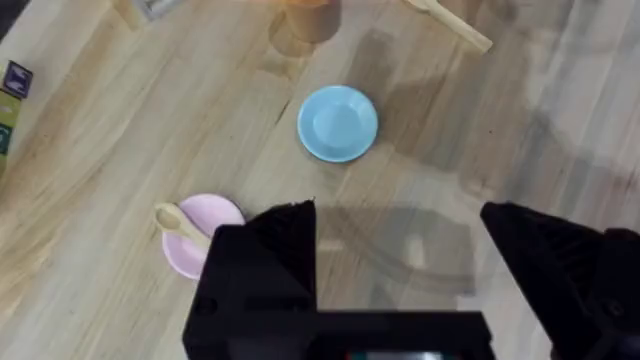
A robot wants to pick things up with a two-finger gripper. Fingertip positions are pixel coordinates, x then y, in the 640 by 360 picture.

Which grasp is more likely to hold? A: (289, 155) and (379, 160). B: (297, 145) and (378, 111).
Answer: B

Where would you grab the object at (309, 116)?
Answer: [[292, 122], [381, 129]]

